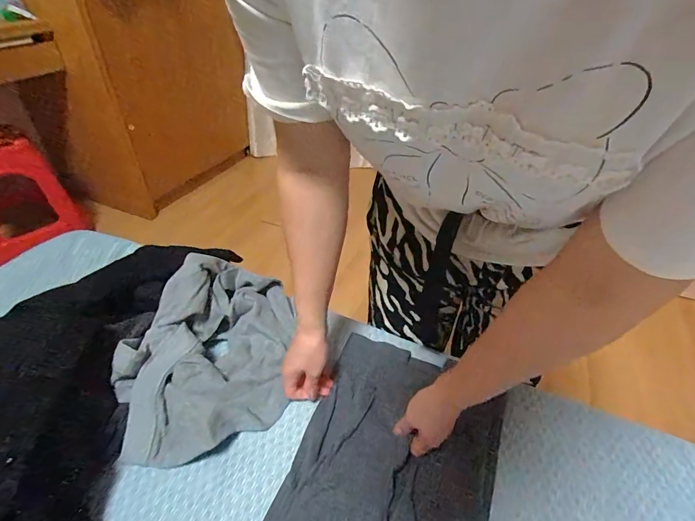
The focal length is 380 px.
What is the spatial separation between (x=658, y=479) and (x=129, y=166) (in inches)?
71.07

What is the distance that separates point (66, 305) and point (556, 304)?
2.112ft

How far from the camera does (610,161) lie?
0.213m

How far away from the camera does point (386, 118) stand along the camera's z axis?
0.272 m

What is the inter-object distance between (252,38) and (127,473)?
507 millimetres

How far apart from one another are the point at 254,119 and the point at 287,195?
1984 mm

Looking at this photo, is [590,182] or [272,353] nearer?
[590,182]

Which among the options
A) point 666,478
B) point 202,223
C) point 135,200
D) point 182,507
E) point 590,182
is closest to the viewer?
point 590,182

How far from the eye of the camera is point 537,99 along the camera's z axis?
208 mm

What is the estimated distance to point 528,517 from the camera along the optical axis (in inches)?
17.40

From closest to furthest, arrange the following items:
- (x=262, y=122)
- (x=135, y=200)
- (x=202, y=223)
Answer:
(x=135, y=200)
(x=202, y=223)
(x=262, y=122)

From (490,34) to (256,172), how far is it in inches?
87.22

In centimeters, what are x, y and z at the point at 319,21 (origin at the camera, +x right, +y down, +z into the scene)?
(-1.8, -15.2, 24.1)

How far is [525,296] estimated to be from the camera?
0.371 meters

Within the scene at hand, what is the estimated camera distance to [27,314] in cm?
51.4

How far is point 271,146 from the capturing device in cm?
227.4

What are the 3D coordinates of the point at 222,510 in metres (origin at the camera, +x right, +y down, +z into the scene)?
(-0.145, 0.290, 0.442)

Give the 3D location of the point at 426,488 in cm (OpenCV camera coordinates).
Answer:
(9.3, 27.0, 45.0)

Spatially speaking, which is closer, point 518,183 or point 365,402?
point 518,183

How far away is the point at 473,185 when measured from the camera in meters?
0.289

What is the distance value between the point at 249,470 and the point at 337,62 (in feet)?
1.536

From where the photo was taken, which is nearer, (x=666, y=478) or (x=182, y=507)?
(x=182, y=507)

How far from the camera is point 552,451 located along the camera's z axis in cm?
50.7
